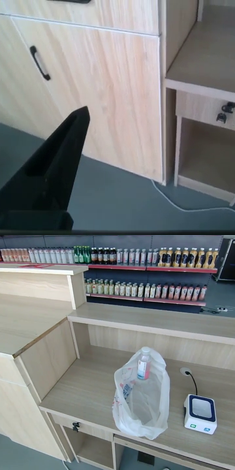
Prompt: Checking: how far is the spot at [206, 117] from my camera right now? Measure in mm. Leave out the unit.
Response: 525

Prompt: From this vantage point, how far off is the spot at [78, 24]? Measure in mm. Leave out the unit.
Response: 500

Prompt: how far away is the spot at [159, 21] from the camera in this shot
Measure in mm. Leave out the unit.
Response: 395

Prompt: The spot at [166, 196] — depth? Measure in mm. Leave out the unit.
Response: 917

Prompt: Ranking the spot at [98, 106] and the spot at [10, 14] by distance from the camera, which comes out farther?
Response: spot at [98, 106]

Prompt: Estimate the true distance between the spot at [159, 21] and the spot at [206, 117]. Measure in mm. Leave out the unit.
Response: 265

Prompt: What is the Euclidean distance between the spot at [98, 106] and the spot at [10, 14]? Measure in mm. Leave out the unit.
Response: 326

